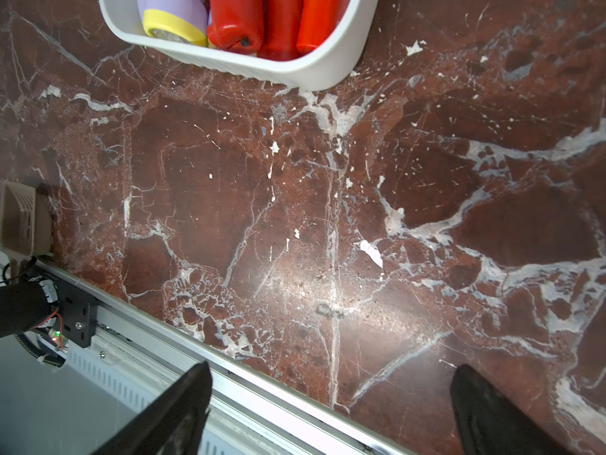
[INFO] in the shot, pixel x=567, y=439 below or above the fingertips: below
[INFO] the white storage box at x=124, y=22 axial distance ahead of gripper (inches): 9
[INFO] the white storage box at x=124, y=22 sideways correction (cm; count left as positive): 19
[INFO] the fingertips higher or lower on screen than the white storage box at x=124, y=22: lower
